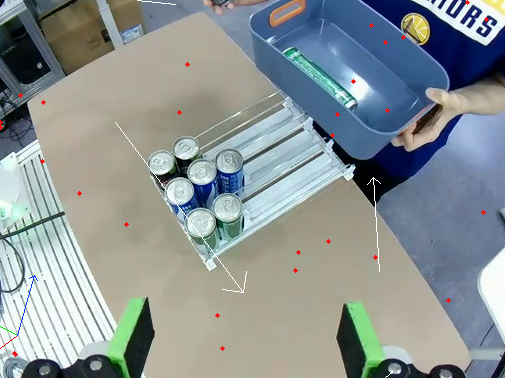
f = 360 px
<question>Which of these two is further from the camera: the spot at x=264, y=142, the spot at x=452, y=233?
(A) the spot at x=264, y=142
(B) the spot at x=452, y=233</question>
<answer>B</answer>
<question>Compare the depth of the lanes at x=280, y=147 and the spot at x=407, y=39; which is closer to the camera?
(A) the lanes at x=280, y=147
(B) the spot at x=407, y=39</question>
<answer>B</answer>
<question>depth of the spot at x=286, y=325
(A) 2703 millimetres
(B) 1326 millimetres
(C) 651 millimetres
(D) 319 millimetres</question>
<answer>C</answer>
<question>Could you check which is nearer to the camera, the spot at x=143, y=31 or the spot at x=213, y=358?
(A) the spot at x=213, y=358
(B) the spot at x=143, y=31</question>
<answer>A</answer>
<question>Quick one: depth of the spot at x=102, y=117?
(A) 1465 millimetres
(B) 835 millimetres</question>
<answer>B</answer>
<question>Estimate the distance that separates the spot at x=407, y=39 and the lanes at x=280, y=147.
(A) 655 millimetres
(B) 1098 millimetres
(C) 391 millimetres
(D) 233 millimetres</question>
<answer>C</answer>
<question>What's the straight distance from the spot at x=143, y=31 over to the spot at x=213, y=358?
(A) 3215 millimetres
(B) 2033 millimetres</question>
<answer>B</answer>
